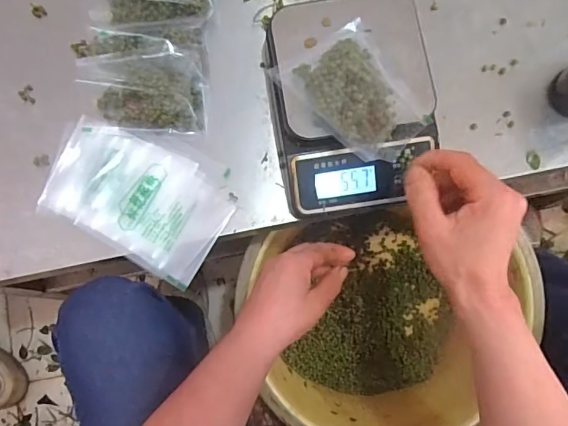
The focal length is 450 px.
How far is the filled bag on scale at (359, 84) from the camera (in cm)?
42.0
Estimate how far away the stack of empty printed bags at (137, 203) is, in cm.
47.6
